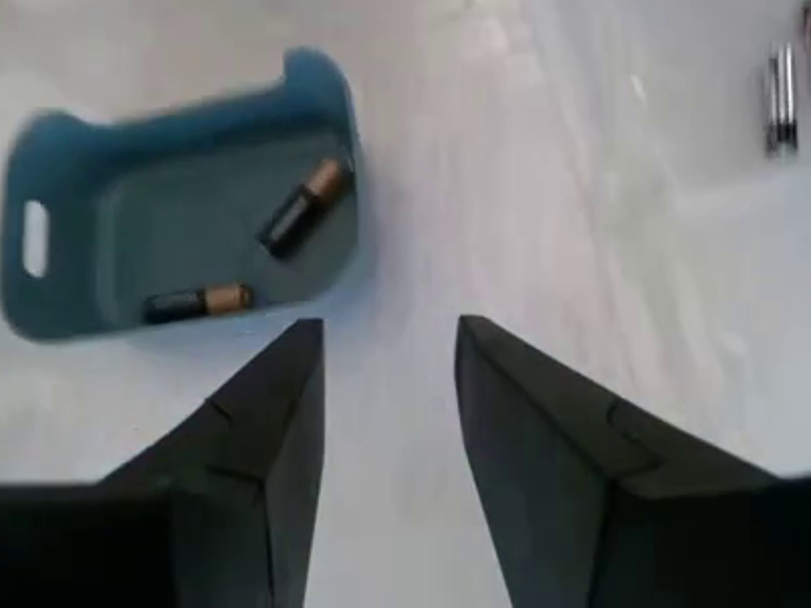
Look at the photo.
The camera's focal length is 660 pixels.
- Is the grey-blue tray at (180, 227) to your left, gripper-wise?
= yes
- If we only count the gripper's forward direction, how far is the grey-blue tray at (180, 227) from the fingertips in cm?
= 20
